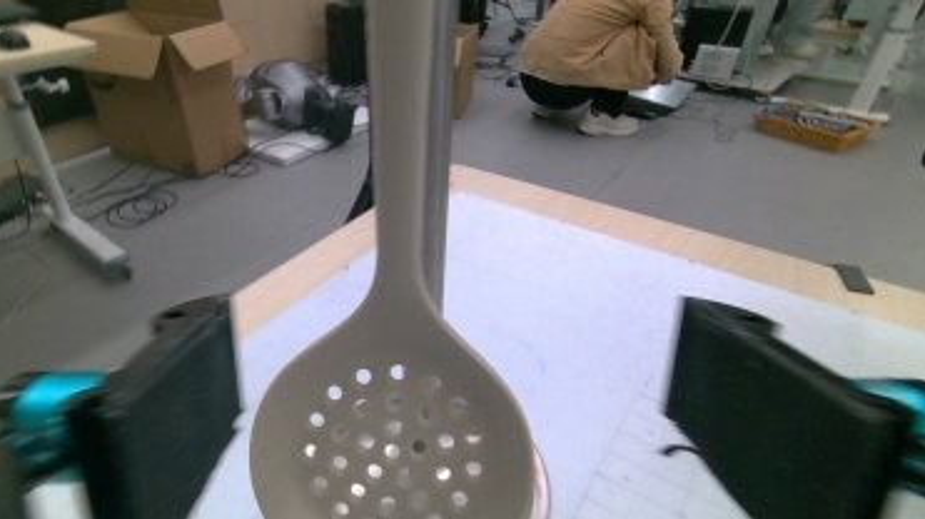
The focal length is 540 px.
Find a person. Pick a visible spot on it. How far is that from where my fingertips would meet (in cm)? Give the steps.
Where the fingertips would meet: at (445, 335), depth ≈ 11.4 cm
Person: at (599, 58), depth ≈ 219.1 cm
Ahead = object depth − fingertip depth = 219.1 − 11.4 = 207.7 cm
Right of the fingertips ≈ 80.5 cm
Down from the fingertips ≈ -98.6 cm
Total distance = √(ahead² + right² + down²) = √(207.7² + 80.5² + (-98.6)²) = 243.6 cm
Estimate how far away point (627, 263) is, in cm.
50.1
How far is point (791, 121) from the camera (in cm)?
242.7
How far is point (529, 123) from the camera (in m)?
2.59
